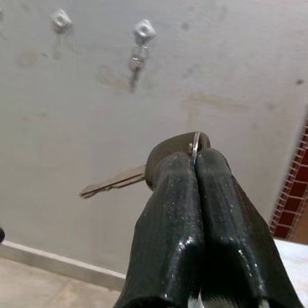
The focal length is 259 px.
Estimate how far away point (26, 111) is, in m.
0.84
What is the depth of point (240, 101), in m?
0.68
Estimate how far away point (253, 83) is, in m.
0.65
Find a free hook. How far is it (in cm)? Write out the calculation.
Location: (61, 19)
Edges: (53, 13), (66, 30)
Size in the image = √((66 - 53)² + (30 - 13)²) = 21 px
Physical size ≈ 5.8 cm
Distance = focal length × physical size / size in the image = 259 × 5.8 / 21 = 71.5 cm
